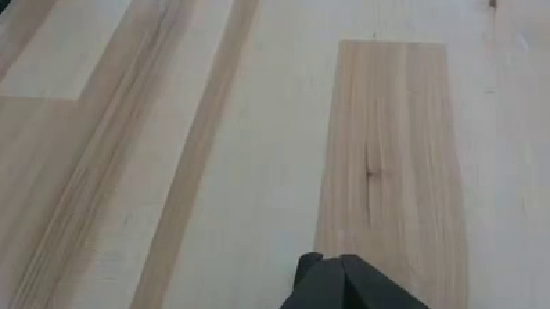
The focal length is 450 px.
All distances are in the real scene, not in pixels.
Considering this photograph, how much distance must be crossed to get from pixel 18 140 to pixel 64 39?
5.0cm

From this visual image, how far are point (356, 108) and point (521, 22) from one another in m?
0.075

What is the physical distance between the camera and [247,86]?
0.155m

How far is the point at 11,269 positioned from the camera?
0.120 metres

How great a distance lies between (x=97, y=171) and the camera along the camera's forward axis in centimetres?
13.8

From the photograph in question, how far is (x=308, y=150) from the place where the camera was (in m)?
0.136

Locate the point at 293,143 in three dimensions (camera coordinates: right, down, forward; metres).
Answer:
(0.006, -0.003, 0.138)

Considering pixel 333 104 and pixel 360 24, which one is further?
pixel 360 24

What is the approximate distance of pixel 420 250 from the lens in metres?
0.112

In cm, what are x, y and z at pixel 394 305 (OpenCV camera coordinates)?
(2.0, 2.6, 7.3)

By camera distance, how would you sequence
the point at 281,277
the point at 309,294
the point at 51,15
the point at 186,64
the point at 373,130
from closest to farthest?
1. the point at 309,294
2. the point at 281,277
3. the point at 373,130
4. the point at 186,64
5. the point at 51,15

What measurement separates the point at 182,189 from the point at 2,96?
3.22 inches

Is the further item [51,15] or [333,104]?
[51,15]

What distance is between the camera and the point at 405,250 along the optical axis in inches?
4.42

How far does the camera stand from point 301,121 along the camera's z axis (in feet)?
0.471

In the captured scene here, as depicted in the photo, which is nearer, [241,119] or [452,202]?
[452,202]

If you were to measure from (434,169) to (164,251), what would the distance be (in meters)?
0.078

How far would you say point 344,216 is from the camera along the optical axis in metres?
0.120

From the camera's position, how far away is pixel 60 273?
11.8cm

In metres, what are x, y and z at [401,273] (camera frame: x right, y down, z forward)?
(0.031, 0.030, 0.108)

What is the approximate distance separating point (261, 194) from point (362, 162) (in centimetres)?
3.1

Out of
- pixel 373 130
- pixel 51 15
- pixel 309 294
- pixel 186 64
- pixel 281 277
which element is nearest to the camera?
pixel 309 294
